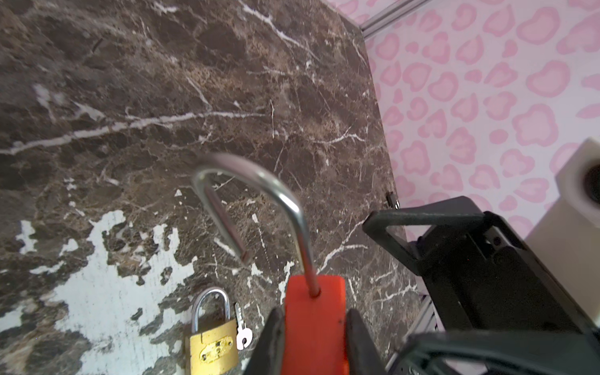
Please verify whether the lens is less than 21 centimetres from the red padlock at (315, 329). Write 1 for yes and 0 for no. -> 1
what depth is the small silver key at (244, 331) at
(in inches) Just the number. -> 11.8
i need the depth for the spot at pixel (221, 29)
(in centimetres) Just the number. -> 34.4
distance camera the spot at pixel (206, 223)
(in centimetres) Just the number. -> 28.8
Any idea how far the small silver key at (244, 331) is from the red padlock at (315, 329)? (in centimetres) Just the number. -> 24.3
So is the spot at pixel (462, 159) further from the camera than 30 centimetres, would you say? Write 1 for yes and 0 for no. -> 1
